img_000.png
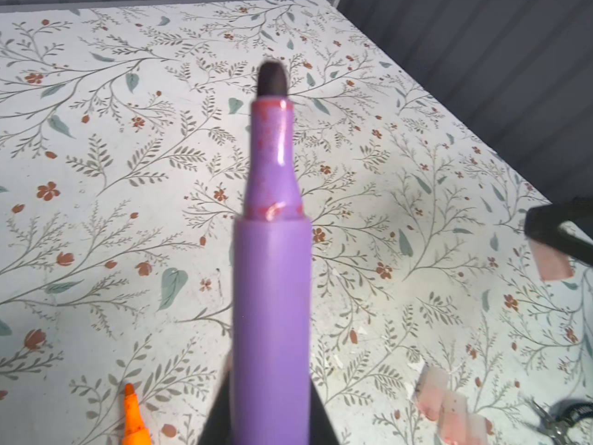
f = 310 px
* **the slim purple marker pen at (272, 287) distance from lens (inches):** 2.1
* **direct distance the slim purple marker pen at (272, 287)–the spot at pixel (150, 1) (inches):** 21.6
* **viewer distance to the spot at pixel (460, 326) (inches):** 13.2
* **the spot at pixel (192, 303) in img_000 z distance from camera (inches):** 9.5
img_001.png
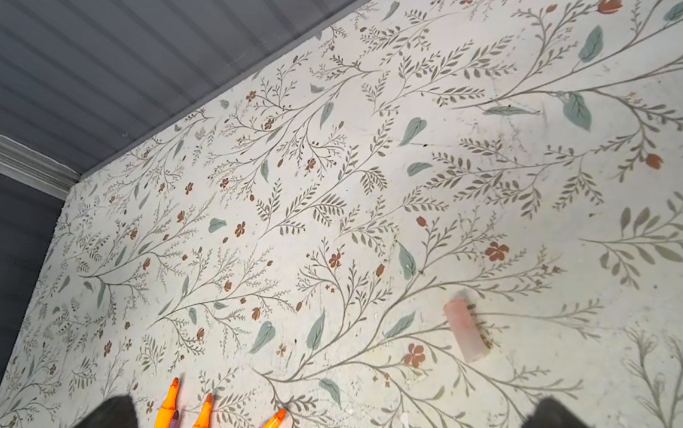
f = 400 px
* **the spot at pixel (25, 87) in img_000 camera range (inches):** 10.6
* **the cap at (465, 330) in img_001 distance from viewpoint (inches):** 10.7
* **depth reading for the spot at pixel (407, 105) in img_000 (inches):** 21.0
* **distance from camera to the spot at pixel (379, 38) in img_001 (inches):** 17.5
